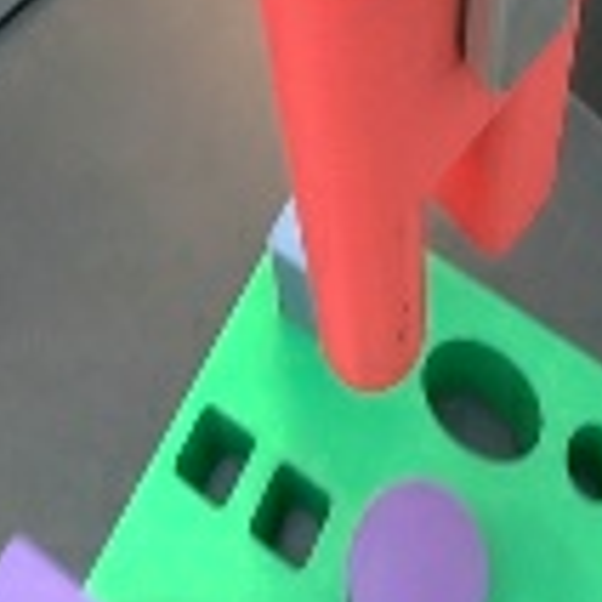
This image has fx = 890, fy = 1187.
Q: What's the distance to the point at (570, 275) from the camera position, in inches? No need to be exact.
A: 18in.
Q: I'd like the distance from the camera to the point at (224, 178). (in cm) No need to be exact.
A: 50cm.
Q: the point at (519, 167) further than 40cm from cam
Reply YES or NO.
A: NO.
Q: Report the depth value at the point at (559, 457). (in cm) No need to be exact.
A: 38cm.
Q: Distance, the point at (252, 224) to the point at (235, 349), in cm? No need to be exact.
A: 9cm.
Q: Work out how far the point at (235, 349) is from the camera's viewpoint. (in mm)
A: 412mm.
